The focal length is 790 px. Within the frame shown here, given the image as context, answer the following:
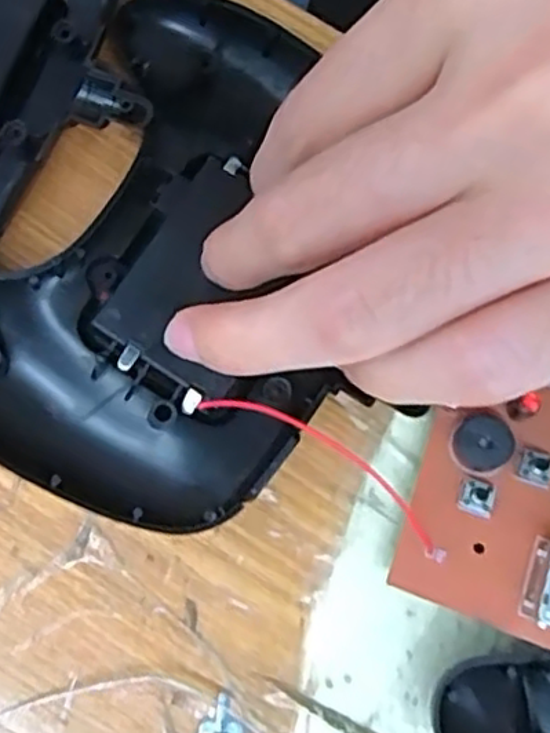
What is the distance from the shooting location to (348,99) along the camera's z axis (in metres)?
0.134

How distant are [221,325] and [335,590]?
0.081 meters

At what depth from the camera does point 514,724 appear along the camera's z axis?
0.628 feet

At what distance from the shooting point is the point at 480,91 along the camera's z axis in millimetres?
115

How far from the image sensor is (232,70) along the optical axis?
201 millimetres

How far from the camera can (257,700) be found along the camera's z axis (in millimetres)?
186

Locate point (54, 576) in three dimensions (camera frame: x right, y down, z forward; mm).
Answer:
(-51, 48, 182)

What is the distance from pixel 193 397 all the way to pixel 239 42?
95mm

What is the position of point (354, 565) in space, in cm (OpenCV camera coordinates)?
(1.7, 4.5, 19.4)

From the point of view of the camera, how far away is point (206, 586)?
18.8 centimetres

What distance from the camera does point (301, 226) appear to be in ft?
0.438

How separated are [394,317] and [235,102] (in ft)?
0.338

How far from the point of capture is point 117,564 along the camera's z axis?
18.5 centimetres

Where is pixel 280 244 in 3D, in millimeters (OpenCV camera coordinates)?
(0, -22, 137)

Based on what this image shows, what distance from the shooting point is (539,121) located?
4.37 inches
